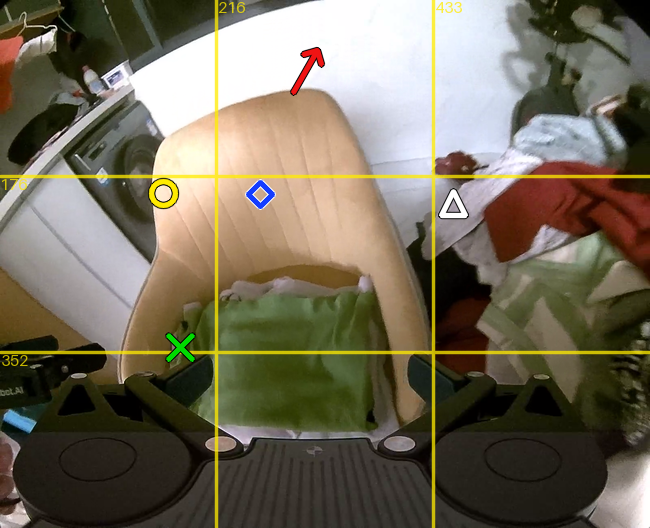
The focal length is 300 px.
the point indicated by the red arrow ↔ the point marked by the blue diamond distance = 106.8 centimeters
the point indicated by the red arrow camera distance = 111.2 centimeters
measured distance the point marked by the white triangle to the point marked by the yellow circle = 55.2 centimeters
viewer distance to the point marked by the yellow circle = 56.4 centimeters
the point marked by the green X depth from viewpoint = 53.3 centimeters
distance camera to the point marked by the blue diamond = 56.5 centimeters
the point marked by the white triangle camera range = 41.0 centimeters
